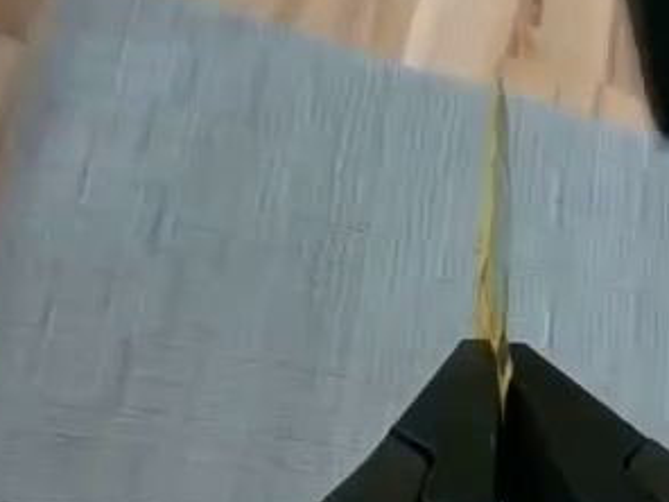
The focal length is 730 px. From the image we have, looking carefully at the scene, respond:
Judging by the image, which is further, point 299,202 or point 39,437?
point 299,202

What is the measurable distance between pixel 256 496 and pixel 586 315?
148 millimetres

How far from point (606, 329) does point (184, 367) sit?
16.9cm

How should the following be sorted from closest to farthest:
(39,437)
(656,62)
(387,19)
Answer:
(656,62) → (39,437) → (387,19)

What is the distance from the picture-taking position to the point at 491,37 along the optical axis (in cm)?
31.7

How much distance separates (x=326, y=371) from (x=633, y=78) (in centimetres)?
19.9

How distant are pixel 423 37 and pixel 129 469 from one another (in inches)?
7.95

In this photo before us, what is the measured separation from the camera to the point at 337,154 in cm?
28.9

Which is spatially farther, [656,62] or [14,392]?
[14,392]

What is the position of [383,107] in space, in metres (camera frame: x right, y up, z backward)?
(0.020, 0.058, -0.298)

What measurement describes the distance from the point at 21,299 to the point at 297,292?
9.0 cm

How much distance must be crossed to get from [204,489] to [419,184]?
13.8 cm

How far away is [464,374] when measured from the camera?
90 millimetres

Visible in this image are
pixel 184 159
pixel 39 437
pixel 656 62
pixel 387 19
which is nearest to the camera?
pixel 656 62

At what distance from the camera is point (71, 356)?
25.5 cm

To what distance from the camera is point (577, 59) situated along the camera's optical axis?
32.4 centimetres

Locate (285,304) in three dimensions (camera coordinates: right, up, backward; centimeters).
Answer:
(-1.7, -1.9, -27.2)

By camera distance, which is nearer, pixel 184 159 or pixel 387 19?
pixel 184 159

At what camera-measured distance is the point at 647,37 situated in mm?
87

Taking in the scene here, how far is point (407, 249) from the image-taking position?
286 millimetres

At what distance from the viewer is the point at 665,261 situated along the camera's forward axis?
0.31 metres

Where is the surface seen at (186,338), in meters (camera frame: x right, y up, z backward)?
(-0.050, -0.030, -0.263)

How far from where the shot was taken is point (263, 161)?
28.3cm
